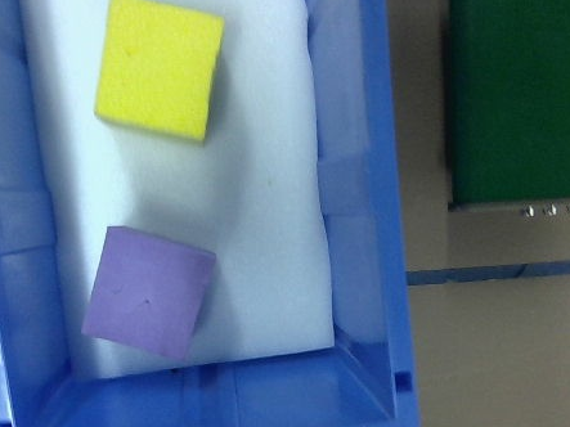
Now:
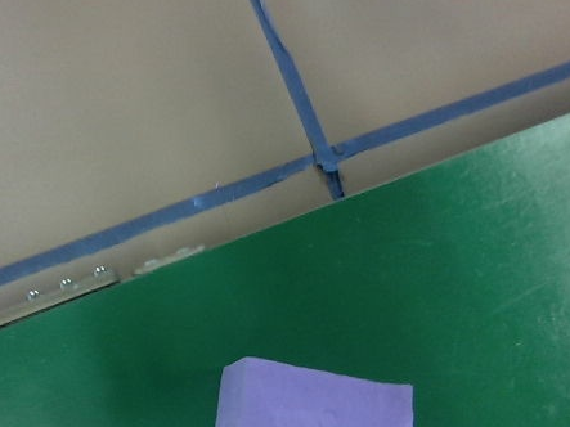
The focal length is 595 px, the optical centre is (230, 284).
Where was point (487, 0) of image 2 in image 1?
out of view
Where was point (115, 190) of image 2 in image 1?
out of view
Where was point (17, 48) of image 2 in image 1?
out of view
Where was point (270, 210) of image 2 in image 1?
out of view
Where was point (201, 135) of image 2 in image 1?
out of view
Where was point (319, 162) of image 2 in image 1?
out of view
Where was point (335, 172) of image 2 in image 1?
out of view
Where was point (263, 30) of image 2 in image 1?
out of view
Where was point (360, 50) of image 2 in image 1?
out of view
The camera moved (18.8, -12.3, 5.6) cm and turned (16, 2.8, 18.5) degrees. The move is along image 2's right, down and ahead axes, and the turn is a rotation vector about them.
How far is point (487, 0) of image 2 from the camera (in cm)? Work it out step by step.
In image 1: out of view, so can't triangulate
Estimated depth ≈ 38.1 cm
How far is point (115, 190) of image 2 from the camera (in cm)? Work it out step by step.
In image 1: out of view, so can't triangulate
Estimated depth ≈ 34.2 cm
